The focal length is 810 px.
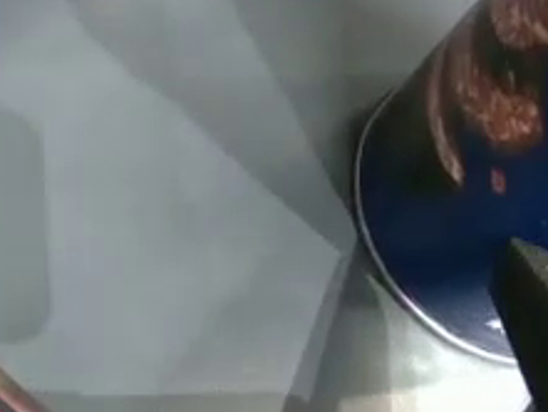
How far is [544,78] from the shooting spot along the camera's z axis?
0.393ft

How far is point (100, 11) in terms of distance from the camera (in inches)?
6.87

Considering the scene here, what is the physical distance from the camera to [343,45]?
0.187 metres

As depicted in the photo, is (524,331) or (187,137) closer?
(524,331)

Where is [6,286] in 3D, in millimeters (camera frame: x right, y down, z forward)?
(-50, 15, 145)

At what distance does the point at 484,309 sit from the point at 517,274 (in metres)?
0.023

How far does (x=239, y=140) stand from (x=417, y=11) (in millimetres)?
55

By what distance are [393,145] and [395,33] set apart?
0.142ft

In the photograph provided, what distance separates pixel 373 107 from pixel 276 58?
2.3 cm

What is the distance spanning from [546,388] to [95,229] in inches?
3.25

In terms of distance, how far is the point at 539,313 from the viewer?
0.123 m

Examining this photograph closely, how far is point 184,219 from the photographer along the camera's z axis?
16.1 centimetres

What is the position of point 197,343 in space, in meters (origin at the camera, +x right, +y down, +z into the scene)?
(-0.015, 0.026, 0.152)

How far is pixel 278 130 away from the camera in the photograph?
0.175 m

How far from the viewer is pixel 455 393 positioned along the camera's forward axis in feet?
0.533

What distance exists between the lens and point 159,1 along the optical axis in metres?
0.180

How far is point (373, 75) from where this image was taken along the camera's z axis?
18.6cm

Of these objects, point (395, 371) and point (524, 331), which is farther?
point (395, 371)

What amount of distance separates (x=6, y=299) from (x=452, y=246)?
0.261 ft

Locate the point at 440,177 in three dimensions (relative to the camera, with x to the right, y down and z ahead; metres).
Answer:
(0.027, -0.004, 0.145)
